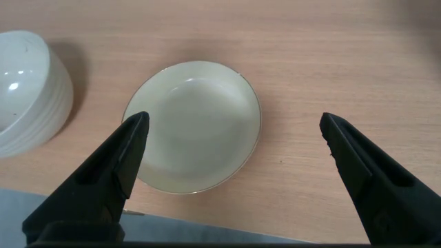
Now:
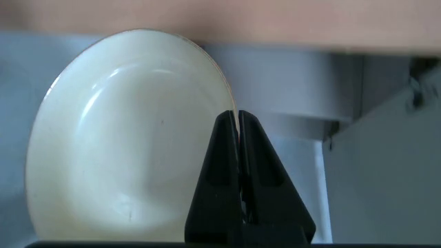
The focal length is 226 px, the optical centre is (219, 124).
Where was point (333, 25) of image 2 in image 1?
[330, 185]
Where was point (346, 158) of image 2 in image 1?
out of view
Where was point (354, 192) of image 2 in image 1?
out of view
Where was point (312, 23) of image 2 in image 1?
[309, 180]
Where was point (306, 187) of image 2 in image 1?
out of view
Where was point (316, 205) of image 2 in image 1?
out of view
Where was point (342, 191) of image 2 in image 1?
out of view
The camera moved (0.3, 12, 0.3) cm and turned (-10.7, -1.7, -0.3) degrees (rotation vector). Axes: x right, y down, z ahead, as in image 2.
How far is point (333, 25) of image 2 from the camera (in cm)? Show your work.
Match in image 1: (330, 185)
Lens distortion: small
Corrected for the turn = (330, 185) rotated by (10.7, 1.7, 0.3) degrees = (334, 143)
Shift in y = 143 - 25 = 118 px
Pixels from centre = 143 - 124 = 19 px
Depth = (focal length * move down - pixels from centre * move ahead) / shift = (226 * 12 - 19 * 0.3) / 118 = (2712 - 5.7) / 118 = 2706.3 / 118 = 22.9 cm
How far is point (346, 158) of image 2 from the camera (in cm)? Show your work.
Match in image 1: out of view, so can't triangulate
Estimated depth: about 56.9 cm
